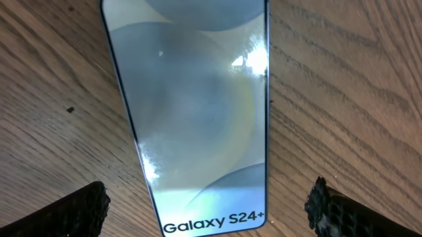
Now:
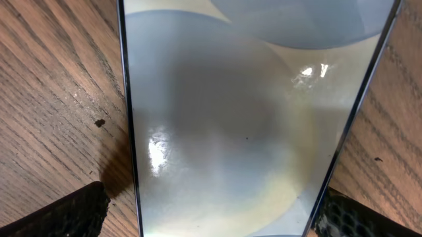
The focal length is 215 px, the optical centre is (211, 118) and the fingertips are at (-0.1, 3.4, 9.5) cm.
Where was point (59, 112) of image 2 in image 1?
[38, 107]
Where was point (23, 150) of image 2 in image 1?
[14, 143]
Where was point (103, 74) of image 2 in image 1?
[66, 73]
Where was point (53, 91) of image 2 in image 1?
[31, 91]
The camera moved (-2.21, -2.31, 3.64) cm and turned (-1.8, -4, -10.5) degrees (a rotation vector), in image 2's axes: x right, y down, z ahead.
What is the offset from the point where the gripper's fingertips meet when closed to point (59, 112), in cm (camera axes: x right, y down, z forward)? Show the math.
In image 1: (38, 107)
Lens distortion: small
Corrected for the turn = (38, 107) rotated by (1.8, 4, 10.5) degrees = (66, 72)
Parallax in y = 72 - 112 = -40 px
Pixels from centre = 72 - 118 = -46 px
Depth = (focal length · move down - pixels from centre · move ahead) / parallax = (215 · (-2.31) - (-46) · 3.64) / (-40) = (-496.65 - (-167.44)) / (-40) = -329.21 / (-40) = 8.2 cm
Right of the camera = (x - centre x) · depth / focal length = (59 - 211) · 8.2 / 215 = -5.8 cm
Down from the camera = (y - centre y) · depth / focal length = (112 - 118) · 8.2 / 215 = -0.2 cm
Offset = (right, down, depth) - fingertips = (-5.8, -0.2, 8.2) - (-0.1, 3.4, 9.5) = (-5.7, -3.6, -1.3) cm
Would the fingertips close on that exact spot? no
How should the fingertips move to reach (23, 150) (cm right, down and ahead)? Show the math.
In image 1: (14, 143)
Lens distortion: small
Corrected for the turn = (14, 143) rotated by (1.8, 4, 10.5) degrees = (39, 102)
Parallax in y = 102 - 150 = -48 px
Pixels from centre = 102 - 118 = -16 px
Depth = (focal length · move down - pixels from centre · move ahead) / parallax = (215 · (-2.31) - (-16) · 3.64) / (-48) = (-496.65 - (-58.24)) / (-48) = -438.41 / (-48) = 9.1 cm
Right of the camera = (x - centre x) · depth / focal length = (23 - 211) · 9.1 / 215 = -8.0 cm
Down from the camera = (y - centre y) · depth / focal length = (150 - 118) · 9.1 / 215 = 1.4 cm
Offset = (right, down, depth) - fingertips = (-8.0, 1.4, 9.1) - (-0.1, 3.4, 9.5) = (-7.9, -2.0, -0.4) cm
Would the fingertips close on that exact spot? no
